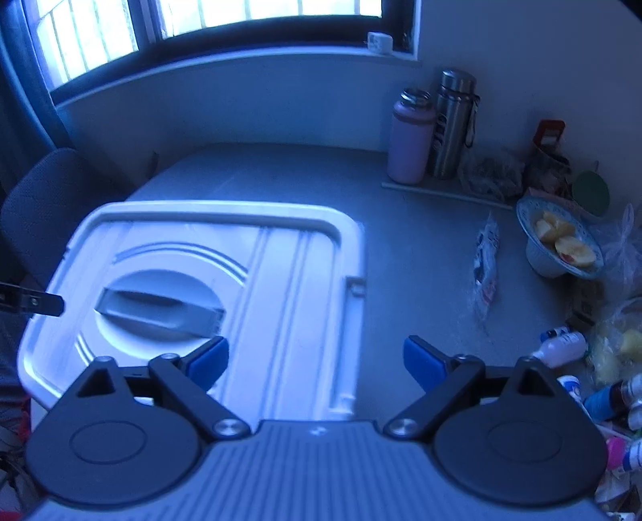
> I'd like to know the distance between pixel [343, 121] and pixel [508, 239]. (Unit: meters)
Roughly 0.425 meters.
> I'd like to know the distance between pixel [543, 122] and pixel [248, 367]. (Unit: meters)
Roughly 0.671 meters.
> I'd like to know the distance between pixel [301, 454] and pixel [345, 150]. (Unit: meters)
Roughly 0.692 meters.
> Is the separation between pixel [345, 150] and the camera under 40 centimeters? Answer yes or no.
No.
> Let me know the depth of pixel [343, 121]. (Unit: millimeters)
Roughly 606 millimeters.
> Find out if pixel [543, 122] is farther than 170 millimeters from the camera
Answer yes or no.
Yes.
